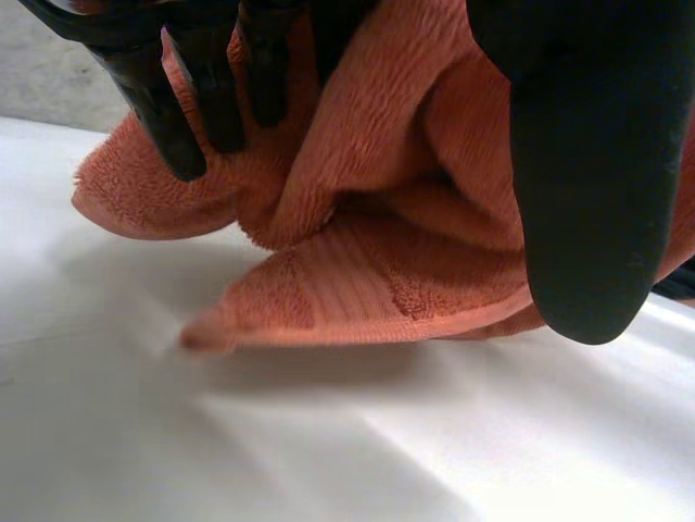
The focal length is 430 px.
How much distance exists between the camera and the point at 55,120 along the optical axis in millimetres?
571

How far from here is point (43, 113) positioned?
1.834ft

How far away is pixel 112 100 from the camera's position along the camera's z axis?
0.61 meters

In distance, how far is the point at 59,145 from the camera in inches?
19.96

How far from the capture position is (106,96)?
0.60 metres
